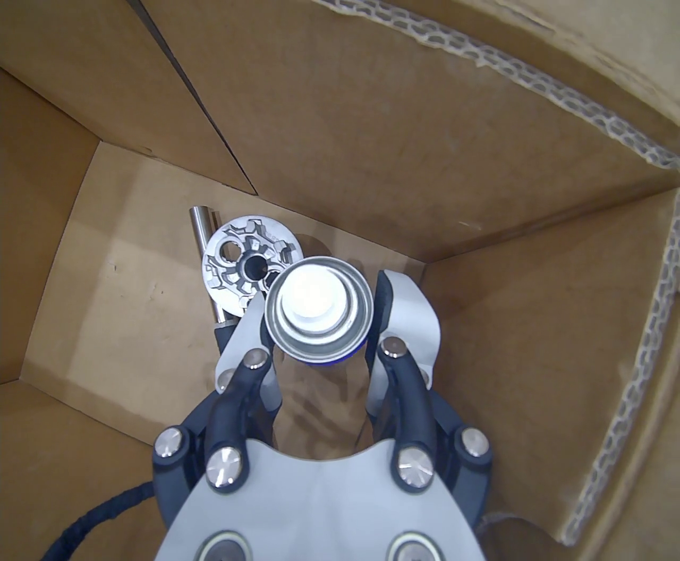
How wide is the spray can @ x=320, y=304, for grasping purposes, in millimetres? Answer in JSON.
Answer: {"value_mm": 41}
